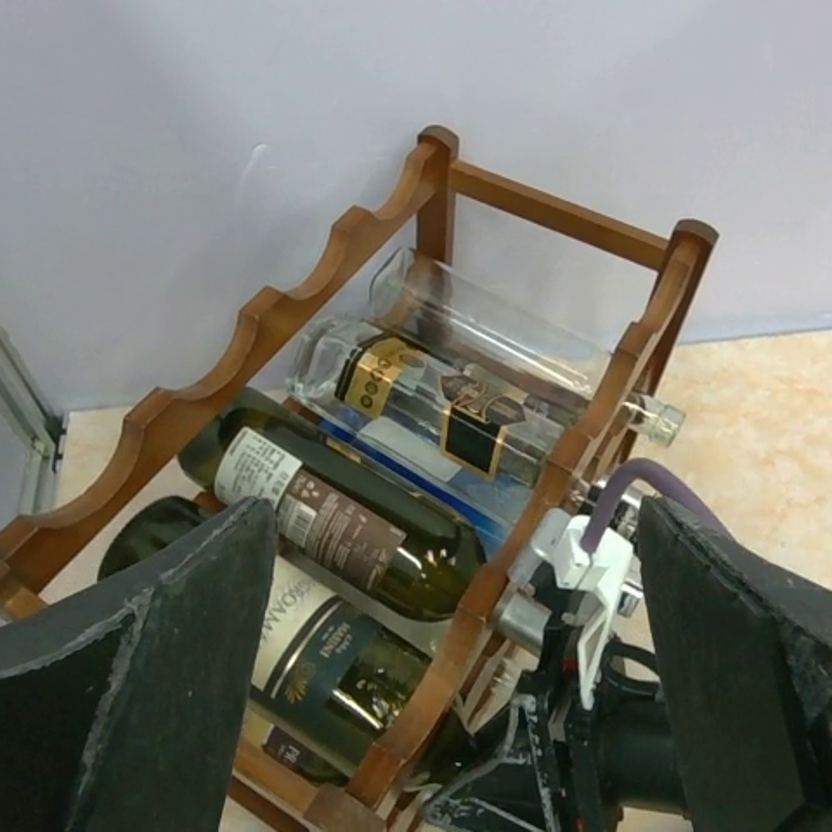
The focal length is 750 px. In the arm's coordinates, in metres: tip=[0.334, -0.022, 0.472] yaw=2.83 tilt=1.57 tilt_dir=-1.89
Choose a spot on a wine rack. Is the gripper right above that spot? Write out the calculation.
Wine rack: at (11, 564)
Going straight down, the gripper lands: below the picture
Gap right in the picture: about -0.199 m
Gap up in the picture: about 0.088 m
Picture right, in the arm's axes = (cos(yaw), sin(yaw)) = (cos(2.83), sin(2.83)) = (-0.952, 0.307)
Picture up, in the arm's axes = (-sin(yaw), cos(yaw)) = (-0.307, -0.952)
Move = gap right * picture right + gap up * picture up = -0.199 * (-0.952, 0.307) + 0.088 * (-0.307, -0.952) = (0.162, -0.145) m
Target = tip + move = (0.334, -0.022) + (0.162, -0.145) = (0.496, -0.167) m
Length of the move = sqrt(0.162^2 + (-0.145)^2) = 0.217 m
Lined up (within 0.02 m)? 0.217 >= 0.02, so no
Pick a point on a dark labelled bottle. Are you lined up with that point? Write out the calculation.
Dark labelled bottle: at (378, 533)
Going straight down, the gripper lands: below the picture
Gap right in the picture: about -0.037 m
Gap up in the picture: about 0.155 m
Picture right, in the arm's axes = (cos(yaw), sin(yaw)) = (cos(2.83), sin(2.83)) = (-0.952, 0.307)
Picture up, in the arm's axes = (-sin(yaw), cos(yaw)) = (-0.307, -0.952)
Move = gap right * picture right + gap up * picture up = -0.037 * (-0.952, 0.307) + 0.155 * (-0.307, -0.952) = (-0.012, -0.159) m
Target = tip + move = (0.334, -0.022) + (-0.012, -0.159) = (0.322, -0.181) m
Length of the move = sqrt((-0.012)^2 + (-0.159)^2) = 0.159 m
Lined up (within 0.02 m)? 0.159 >= 0.02, so no
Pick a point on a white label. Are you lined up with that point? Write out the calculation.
White label: at (260, 467)
Going straight down, the gripper lands: below the picture
Gap right in the picture: about -0.111 m
Gap up in the picture: about 0.192 m
Picture right, in the arm's axes = (cos(yaw), sin(yaw)) = (cos(2.83), sin(2.83)) = (-0.952, 0.307)
Picture up, in the arm's axes = (-sin(yaw), cos(yaw)) = (-0.307, -0.952)
Move = gap right * picture right + gap up * picture up = -0.111 * (-0.952, 0.307) + 0.192 * (-0.307, -0.952) = (0.047, -0.217) m
Target = tip + move = (0.334, -0.022) + (0.047, -0.217) = (0.381, -0.239) m
Length of the move = sqrt(0.047^2 + (-0.217)^2) = 0.222 m
Lined up (within 0.02 m)? 0.222 >= 0.02, so no
